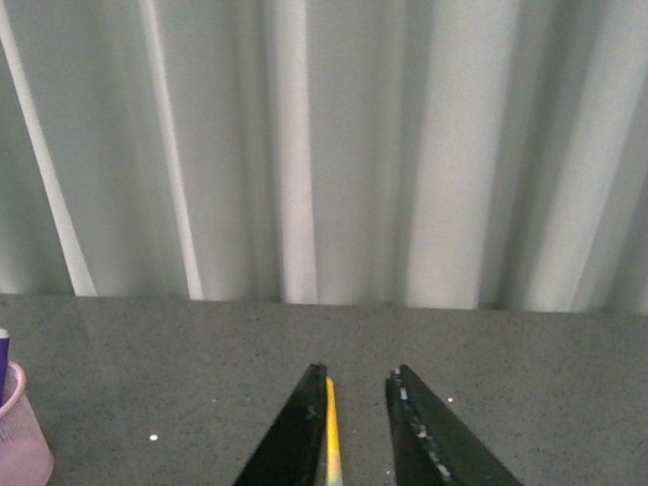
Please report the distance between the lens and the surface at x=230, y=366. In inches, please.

20.9 inches

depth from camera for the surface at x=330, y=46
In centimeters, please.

49.9 centimeters

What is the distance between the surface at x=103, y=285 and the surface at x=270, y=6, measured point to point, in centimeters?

41.5 centimeters

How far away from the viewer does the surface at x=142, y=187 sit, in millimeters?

641 millimeters

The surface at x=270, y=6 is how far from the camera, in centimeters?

50.5 centimeters

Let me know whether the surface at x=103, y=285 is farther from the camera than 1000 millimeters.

No

